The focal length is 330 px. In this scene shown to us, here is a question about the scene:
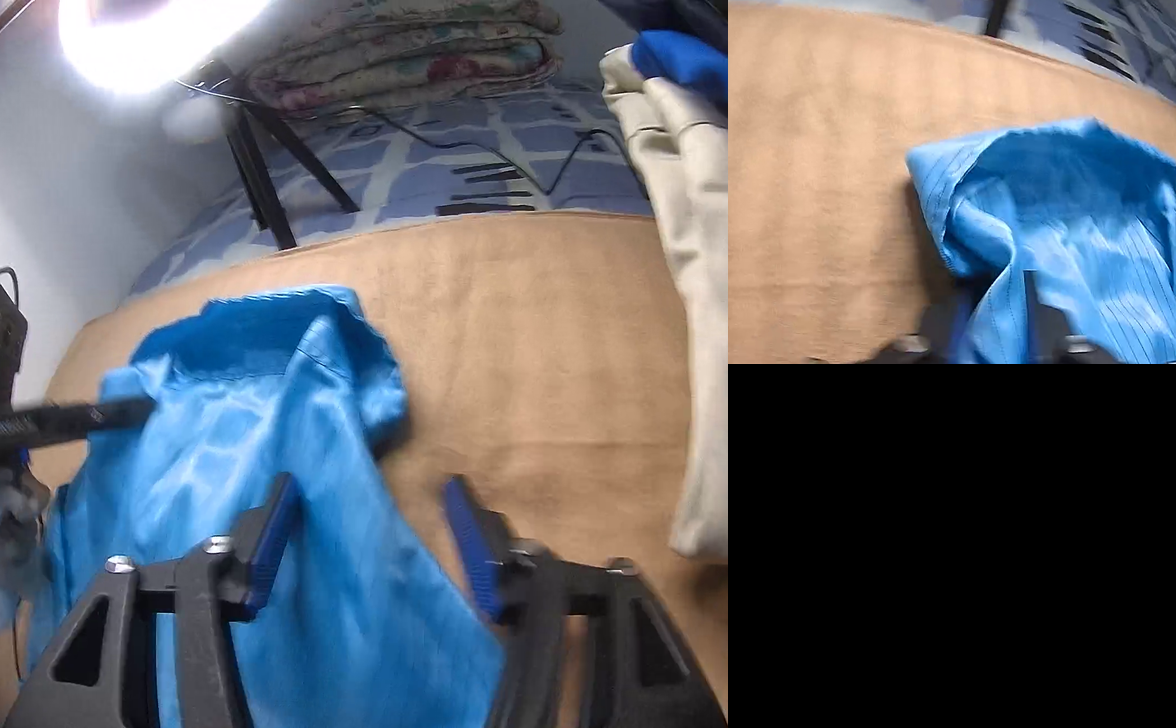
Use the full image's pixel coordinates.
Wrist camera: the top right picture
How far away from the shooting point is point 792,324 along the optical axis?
0.276ft

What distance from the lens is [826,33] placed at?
0.436 feet

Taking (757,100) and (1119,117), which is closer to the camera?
(757,100)

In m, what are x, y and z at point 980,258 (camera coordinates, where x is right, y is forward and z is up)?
(0.010, 0.112, -0.026)

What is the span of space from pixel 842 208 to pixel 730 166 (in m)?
0.044

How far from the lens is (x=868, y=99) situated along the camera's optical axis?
0.128 m

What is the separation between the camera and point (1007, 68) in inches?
6.73

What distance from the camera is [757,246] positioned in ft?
0.297

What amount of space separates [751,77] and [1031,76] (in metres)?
0.142

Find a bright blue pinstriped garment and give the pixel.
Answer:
(1062,227)

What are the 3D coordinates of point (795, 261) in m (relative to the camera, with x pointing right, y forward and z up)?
(-0.049, 0.093, -0.024)

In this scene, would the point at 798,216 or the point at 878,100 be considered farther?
the point at 878,100

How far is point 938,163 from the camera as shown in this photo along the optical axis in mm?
115

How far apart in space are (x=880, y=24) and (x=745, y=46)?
6.6cm

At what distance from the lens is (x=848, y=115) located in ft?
0.401

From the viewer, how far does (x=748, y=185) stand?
9.7 cm

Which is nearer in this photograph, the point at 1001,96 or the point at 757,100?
the point at 757,100

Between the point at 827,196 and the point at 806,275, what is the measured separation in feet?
0.090
